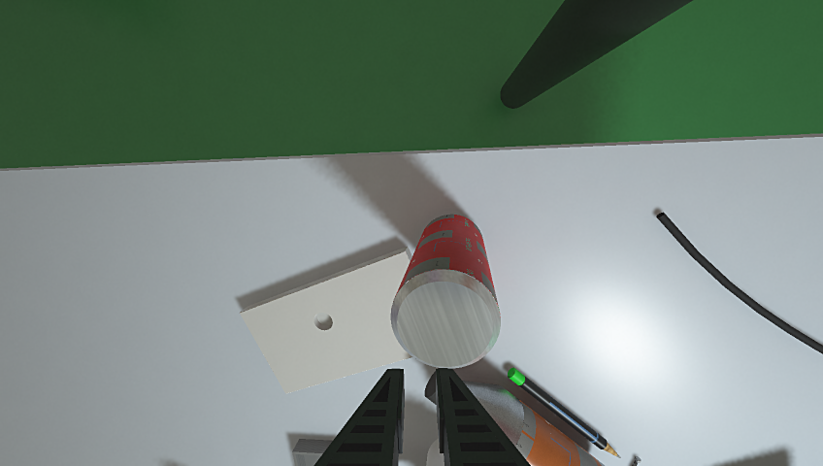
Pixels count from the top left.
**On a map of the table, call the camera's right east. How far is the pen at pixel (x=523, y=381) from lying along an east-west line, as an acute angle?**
38°

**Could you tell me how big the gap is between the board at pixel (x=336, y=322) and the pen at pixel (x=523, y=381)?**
6.2 cm

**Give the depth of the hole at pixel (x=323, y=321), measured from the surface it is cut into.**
0.8 cm

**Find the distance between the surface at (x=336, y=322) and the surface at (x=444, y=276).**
18.6 cm

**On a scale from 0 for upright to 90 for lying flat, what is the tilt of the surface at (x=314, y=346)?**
90°

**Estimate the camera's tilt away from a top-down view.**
17°

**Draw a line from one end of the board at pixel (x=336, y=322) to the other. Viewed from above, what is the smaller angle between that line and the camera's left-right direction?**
23°

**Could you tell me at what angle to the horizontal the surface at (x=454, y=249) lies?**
90°

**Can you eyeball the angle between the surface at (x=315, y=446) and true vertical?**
0°

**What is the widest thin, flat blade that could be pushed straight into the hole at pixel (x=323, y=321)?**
1.8 cm

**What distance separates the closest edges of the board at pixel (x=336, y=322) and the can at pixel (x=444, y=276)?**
1.0 cm

